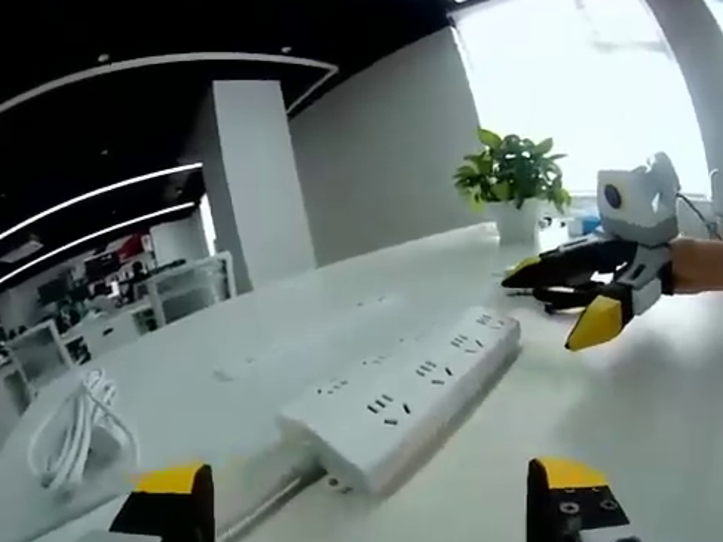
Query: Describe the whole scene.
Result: A white power strip lies on a white table, with a coiled white cable to the left and a leafy plant in a white pot towards the back. On the right, an arm reaches in with a gripper device that has yellow-tipped black fingers. Behind the table is an office-like room with a dark ceiling, strip lights and a bright window.
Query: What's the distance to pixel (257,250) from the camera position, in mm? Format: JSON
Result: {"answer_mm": 3074}
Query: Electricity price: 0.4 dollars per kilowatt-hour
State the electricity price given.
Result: 0.4 dollars per kilowatt-hour
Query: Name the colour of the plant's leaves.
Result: Green
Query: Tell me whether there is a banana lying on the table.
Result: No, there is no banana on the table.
